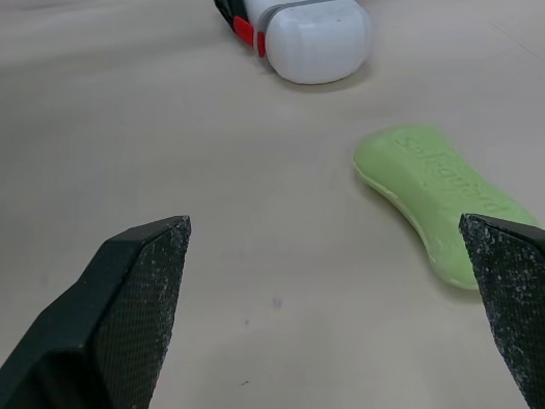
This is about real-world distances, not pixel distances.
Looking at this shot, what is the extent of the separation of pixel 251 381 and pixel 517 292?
82mm

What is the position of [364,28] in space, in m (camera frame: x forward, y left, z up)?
(0.234, -0.054, 0.103)

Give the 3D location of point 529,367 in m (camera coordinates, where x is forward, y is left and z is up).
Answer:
(0.074, -0.048, -0.031)

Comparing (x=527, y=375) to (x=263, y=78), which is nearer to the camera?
(x=527, y=375)

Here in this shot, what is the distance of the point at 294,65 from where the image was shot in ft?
0.77

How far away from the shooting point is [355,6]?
237 mm

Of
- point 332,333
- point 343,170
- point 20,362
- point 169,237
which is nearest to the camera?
point 20,362

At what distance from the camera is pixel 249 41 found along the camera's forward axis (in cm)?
26.0

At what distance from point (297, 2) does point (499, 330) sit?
21.4 cm

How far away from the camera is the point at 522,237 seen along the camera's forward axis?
7.6cm

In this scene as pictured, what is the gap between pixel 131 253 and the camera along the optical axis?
0.07 meters

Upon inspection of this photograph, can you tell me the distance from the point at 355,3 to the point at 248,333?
20.1 cm

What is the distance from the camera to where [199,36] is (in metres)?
0.30

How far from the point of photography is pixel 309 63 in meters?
0.23

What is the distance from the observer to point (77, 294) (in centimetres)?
6.4

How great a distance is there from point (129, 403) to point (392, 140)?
0.506ft

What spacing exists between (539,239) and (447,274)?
0.08 metres

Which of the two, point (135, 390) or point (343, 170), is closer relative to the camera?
point (135, 390)

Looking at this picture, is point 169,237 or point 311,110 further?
point 311,110

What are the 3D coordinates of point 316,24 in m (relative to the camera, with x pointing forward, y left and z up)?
(0.225, -0.024, 0.101)

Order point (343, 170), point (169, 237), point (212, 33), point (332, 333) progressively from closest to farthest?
point (169, 237), point (332, 333), point (343, 170), point (212, 33)

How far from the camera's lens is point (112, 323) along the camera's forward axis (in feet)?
0.20

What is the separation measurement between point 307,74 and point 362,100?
0.118 feet
